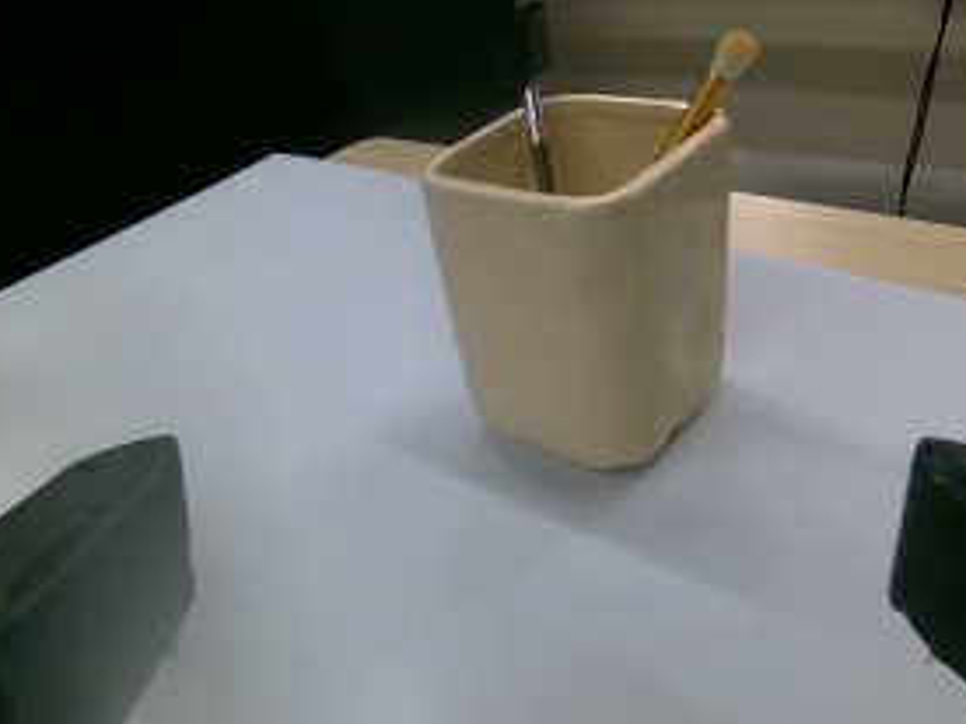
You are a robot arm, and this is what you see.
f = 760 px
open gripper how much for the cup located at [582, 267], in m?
Best guess: 0.099 m.

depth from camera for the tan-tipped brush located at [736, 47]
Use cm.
Roughly 23.1 cm from the viewpoint.

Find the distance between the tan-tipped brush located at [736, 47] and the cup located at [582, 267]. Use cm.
Estimated: 8.6 cm.

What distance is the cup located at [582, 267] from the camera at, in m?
That's 0.221 m.

